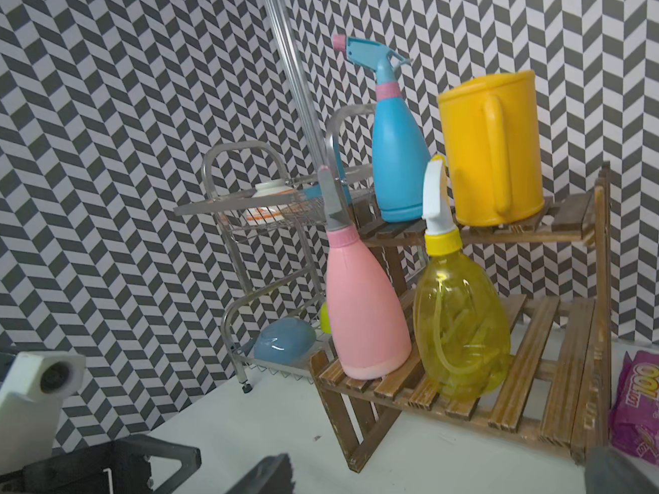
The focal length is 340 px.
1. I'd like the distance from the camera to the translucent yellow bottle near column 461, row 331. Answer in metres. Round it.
around 0.27 metres
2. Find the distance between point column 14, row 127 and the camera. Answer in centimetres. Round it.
around 63 centimetres
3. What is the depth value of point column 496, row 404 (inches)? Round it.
around 10 inches
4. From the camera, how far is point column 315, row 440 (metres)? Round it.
around 0.50 metres
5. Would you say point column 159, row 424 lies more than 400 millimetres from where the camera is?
yep
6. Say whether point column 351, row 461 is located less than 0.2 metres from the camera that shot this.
nope
